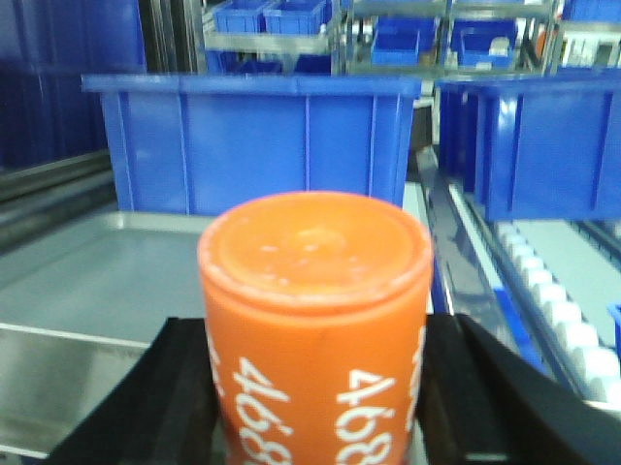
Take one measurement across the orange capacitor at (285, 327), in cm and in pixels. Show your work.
Physical size ≈ 3.9 cm
Opposite edges: (206, 327), (424, 327)
Size in the image = 424 - 206 = 218 px
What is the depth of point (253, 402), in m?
0.081
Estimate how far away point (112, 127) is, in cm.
52.5
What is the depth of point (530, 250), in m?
0.516
